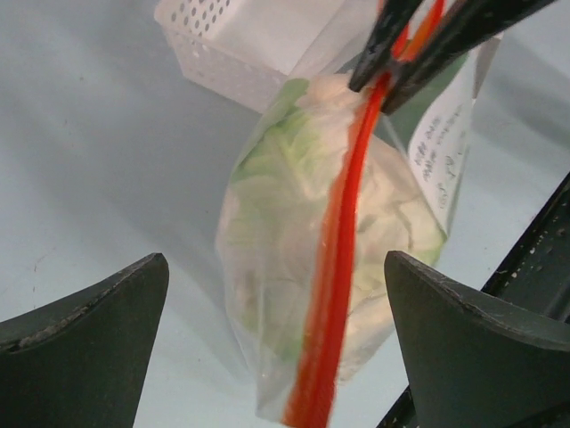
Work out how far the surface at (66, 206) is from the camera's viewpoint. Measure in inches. 14.3 inches
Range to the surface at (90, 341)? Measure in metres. 0.088 metres
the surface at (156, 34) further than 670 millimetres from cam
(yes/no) no
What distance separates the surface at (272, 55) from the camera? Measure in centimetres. 43.9 centimetres
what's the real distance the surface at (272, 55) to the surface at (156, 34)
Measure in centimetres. 14.0 centimetres
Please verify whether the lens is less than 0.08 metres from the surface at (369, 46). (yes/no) no
